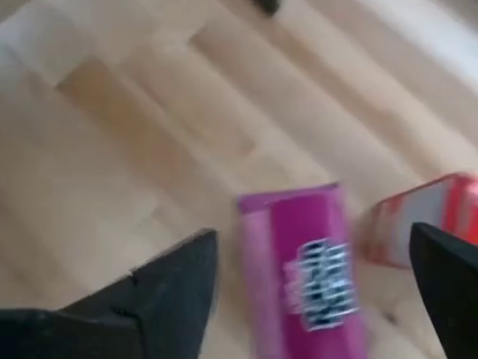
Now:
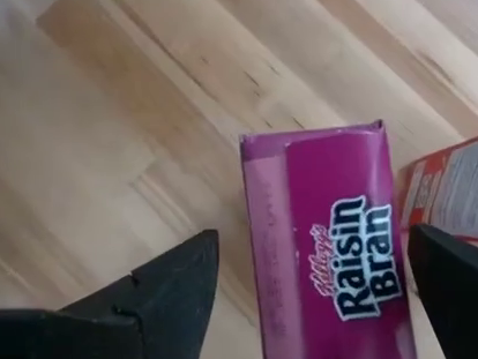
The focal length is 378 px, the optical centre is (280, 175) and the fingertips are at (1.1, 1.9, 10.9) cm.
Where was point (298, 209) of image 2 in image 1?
[278, 250]
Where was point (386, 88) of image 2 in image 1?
[356, 139]
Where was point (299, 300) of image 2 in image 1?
[278, 318]
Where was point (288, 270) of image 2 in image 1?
[270, 295]
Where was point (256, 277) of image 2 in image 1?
[248, 303]
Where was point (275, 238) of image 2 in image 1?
[260, 272]
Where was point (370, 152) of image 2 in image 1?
[328, 208]
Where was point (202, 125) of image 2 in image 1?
[200, 173]
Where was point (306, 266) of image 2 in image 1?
[283, 291]
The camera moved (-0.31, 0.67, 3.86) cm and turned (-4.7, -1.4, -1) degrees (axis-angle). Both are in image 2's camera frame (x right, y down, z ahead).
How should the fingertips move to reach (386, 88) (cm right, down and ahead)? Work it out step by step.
Match in image 1: (356, 139)
Lens distortion: small
Without the rotation = (356, 139) rotated by (4.7, 1.4, 1) degrees = (367, 109)
Disparity in y = 109 - 88 = 21 px
Pixels from centre = 109 - 175 = -66 px
Depth = (focal length * move down - pixels from centre * move ahead) / disparity = (378 * 0.67 - (-66) * 3.86) / 21 = (253.26 - (-254.76)) / 21 = 508.02 / 21 = 24.2 cm
Right of the camera = (x - centre x) * depth / focal length = (386 - 280) * 24.2 / 378 = 6.8 cm
Down from the camera = (y - centre y) * depth / focal length = (88 - 175) * 24.2 / 378 = -5.6 cm
Offset = (right, down, depth) - fingertips = (6.8, -5.6, 24.2) - (1.1, 1.9, 10.9) = (5.7, -7.5, 13.3) cm
Is that point where the fingertips would close? no
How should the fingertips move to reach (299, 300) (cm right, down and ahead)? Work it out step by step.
Match in image 1: (278, 318)
Lens distortion: small
Without the rotation = (278, 318) rotated by (4.7, 1.4, 1) degrees = (285, 284)
Disparity in y = 284 - 300 = -16 px
Pixels from centre = 284 - 175 = 109 px
Depth = (focal length * move down - pixels from centre * move ahead) / disparity = (378 * 0.67 - 109 * 3.86) / (-16) = (253.26 - 420.74) / (-16) = -167.48 / (-16) = 10.5 cm
Right of the camera = (x - centre x) * depth / focal length = (299 - 280) * 10.5 / 378 = 0.5 cm
Down from the camera = (y - centre y) * depth / focal length = (300 - 175) * 10.5 / 378 = 3.5 cm
Offset = (right, down, depth) - fingertips = (0.5, 3.5, 10.5) - (1.1, 1.9, 10.9) = (-0.6, 1.6, -0.4) cm
Is that point where the fingertips would close? maybe
